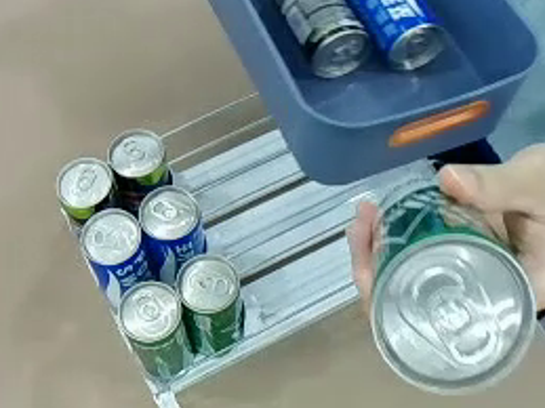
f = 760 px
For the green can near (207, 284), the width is five centimetres.
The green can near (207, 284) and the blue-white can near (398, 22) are twenty-six centimetres apart.
